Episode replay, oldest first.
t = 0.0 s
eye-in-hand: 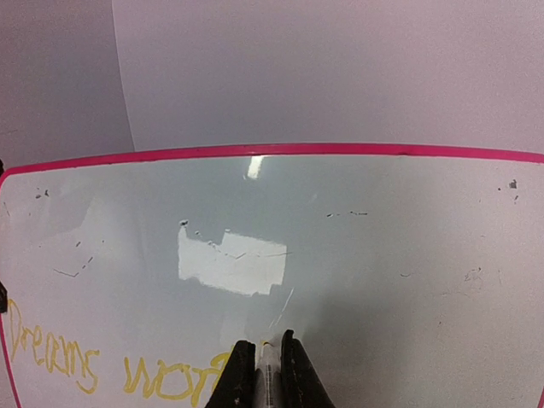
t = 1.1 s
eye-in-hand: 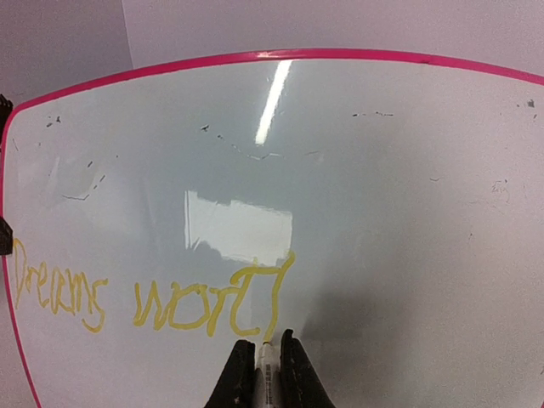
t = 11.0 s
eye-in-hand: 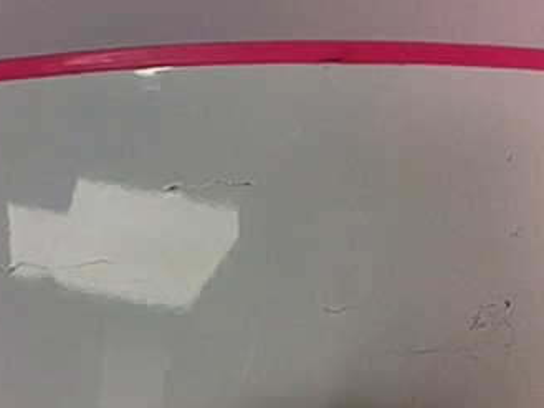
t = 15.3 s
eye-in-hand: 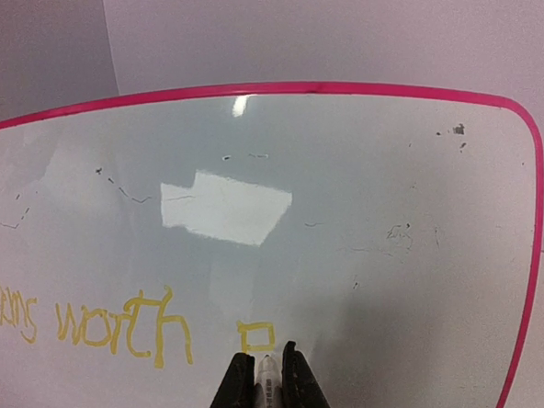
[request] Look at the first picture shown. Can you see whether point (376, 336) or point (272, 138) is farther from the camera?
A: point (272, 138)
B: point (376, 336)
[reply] A
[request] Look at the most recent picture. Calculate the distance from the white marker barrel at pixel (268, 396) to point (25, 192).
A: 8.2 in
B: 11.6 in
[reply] A
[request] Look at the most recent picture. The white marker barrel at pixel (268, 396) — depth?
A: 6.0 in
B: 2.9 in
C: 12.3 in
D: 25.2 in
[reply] B
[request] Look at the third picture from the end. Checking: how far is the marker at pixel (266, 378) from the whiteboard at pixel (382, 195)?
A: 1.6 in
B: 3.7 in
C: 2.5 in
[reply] B
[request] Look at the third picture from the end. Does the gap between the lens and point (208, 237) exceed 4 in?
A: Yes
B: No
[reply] A
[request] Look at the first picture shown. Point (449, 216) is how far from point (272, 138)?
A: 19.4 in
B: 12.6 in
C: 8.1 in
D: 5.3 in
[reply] A
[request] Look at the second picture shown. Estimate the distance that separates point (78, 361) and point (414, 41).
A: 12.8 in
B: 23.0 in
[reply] B
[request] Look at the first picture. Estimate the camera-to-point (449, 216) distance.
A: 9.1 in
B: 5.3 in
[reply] B
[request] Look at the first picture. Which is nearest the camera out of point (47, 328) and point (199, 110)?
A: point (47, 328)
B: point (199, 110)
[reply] A
